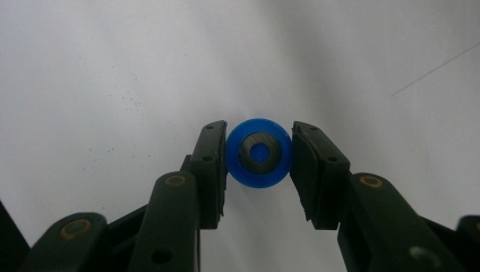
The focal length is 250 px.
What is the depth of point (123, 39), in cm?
12.9
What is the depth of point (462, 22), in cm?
14.2
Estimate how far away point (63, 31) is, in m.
0.127
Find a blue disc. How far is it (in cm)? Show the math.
Pixel: (257, 180)
Edge pixels: (259, 119), (259, 187)
Apparent size = 187 − 119 = 68 px
Physical size ≈ 2.5 cm
Distance = focal length × physical size / apparent size = 250 × 2.5 / 68 = 9.2 cm
